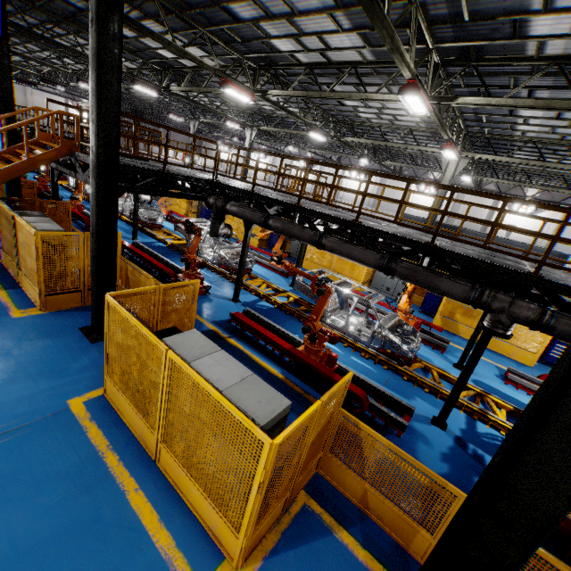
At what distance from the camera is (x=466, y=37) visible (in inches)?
288

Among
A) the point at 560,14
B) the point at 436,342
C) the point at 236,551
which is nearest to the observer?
the point at 236,551

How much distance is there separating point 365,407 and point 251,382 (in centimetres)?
392

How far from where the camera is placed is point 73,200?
1709cm

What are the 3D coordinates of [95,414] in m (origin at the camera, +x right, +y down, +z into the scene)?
(-3.56, 2.42, 5.36)

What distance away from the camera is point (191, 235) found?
14117 mm

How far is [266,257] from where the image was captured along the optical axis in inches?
664

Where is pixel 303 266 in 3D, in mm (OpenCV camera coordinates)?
(1156, -1213, 18047)

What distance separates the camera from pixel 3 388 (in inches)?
213

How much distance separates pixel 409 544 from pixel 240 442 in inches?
132

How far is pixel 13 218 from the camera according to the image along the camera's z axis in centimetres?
821

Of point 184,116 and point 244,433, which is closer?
point 244,433

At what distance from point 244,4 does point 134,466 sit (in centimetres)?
1170

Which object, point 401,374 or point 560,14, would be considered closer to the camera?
point 560,14

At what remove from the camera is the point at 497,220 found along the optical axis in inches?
234

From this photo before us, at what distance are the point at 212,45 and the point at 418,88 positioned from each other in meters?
8.74

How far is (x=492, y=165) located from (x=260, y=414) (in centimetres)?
2435

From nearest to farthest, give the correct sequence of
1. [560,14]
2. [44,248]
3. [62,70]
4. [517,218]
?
[560,14], [44,248], [62,70], [517,218]

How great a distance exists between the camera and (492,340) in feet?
41.4

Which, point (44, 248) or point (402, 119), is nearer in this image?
point (44, 248)

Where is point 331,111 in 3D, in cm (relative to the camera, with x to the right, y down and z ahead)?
(269, -1020, 1670)

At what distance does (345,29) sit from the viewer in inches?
324

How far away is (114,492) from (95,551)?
0.73 m
